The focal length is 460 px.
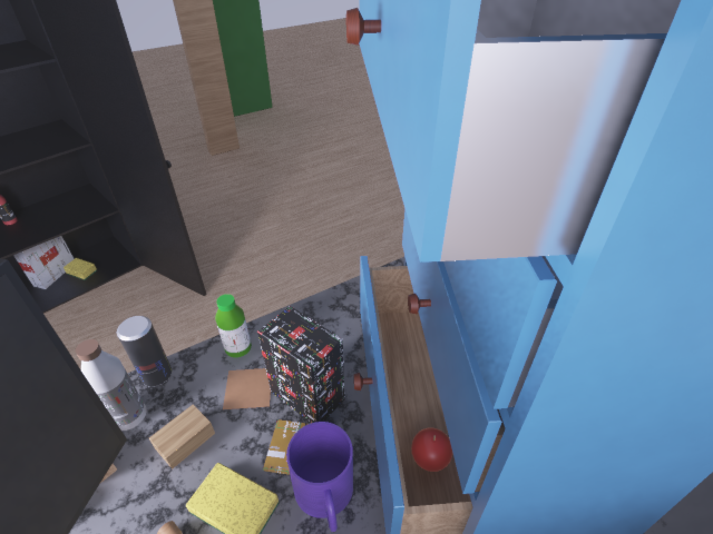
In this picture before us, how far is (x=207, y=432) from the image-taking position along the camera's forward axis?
72.9 centimetres

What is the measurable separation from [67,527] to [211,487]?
0.183 metres

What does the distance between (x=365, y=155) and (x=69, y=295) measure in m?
1.690

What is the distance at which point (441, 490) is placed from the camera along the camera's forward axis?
0.658 meters

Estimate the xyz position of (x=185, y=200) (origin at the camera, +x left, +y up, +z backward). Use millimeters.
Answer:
(882, 342, -2370)

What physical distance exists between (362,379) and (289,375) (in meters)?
0.114

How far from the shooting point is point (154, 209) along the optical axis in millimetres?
1649

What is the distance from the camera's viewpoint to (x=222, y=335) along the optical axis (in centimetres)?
82.5

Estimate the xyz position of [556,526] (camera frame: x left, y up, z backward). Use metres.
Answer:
(-0.221, -0.288, -0.508)

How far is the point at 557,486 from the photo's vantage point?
0.435 m

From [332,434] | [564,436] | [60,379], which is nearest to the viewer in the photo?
[564,436]

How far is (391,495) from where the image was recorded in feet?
1.703

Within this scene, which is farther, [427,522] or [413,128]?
[427,522]

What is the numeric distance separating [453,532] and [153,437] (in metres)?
0.457

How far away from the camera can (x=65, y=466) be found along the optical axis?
50.1 cm

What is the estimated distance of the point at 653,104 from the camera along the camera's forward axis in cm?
19.5

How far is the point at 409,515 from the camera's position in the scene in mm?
527

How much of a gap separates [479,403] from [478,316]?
0.081 metres

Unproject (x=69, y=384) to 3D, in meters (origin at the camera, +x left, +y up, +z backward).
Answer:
(0.306, -0.126, -0.491)

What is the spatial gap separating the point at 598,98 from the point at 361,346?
713 millimetres

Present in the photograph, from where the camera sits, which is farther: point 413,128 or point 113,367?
point 113,367

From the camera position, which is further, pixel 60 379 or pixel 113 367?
pixel 113 367

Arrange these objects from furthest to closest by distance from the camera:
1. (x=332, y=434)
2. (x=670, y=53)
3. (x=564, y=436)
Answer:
(x=332, y=434) → (x=564, y=436) → (x=670, y=53)
